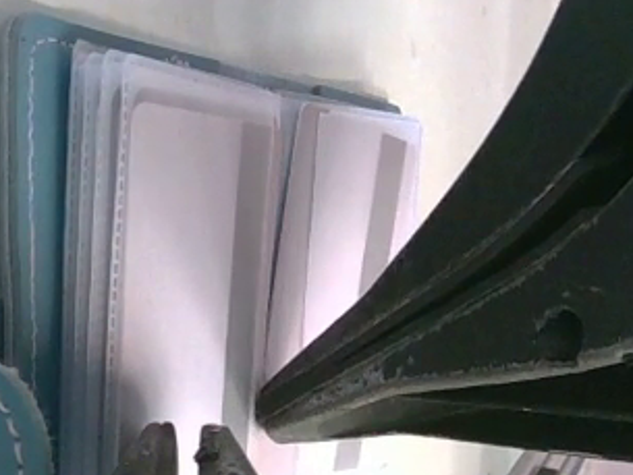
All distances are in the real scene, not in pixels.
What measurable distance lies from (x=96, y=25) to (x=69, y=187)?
0.031 m

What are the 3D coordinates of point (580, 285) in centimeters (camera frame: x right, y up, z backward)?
(3.6, -0.7, -12.9)

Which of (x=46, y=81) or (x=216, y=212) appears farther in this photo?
(x=216, y=212)

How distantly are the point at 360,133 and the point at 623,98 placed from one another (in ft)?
0.342

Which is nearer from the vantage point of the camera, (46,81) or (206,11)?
(46,81)

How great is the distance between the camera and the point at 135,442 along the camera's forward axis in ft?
0.431

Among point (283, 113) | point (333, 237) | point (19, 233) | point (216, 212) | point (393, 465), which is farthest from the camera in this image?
point (393, 465)

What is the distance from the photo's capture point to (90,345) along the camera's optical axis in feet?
0.437

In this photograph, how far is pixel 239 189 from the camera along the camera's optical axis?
170 mm

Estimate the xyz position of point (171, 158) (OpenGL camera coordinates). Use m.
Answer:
(-0.024, 0.013, -0.146)

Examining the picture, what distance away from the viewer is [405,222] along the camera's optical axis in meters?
0.250

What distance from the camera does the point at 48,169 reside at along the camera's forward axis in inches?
5.16

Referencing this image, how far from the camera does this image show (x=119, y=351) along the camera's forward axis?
13.7cm

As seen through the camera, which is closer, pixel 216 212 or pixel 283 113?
pixel 216 212

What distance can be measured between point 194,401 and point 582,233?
0.074 m

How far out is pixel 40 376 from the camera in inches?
5.11

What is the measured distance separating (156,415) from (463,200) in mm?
63

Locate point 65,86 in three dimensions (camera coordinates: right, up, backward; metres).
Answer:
(-0.038, 0.023, -0.134)

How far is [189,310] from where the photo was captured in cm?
15.6

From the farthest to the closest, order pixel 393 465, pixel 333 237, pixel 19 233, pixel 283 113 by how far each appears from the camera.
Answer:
pixel 393 465 → pixel 333 237 → pixel 283 113 → pixel 19 233

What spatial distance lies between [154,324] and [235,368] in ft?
0.110

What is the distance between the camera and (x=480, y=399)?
170mm

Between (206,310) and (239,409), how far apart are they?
27mm
